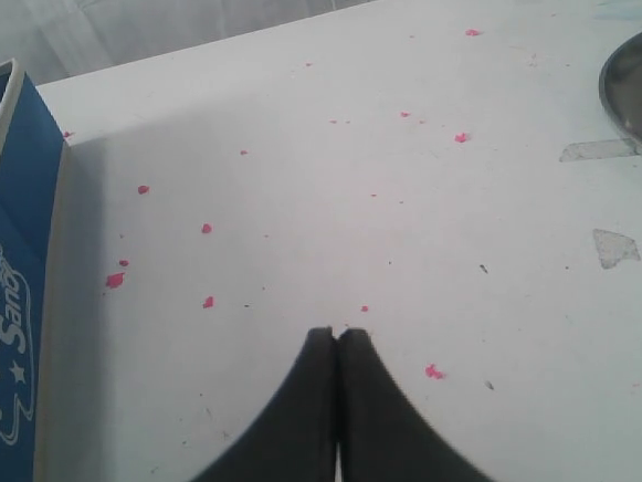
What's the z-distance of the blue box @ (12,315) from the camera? 29.9 cm
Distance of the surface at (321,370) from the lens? 9.5 cm
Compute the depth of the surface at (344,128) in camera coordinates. 45.5 cm
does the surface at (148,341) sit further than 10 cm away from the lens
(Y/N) Y
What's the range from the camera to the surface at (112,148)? 50.8 cm
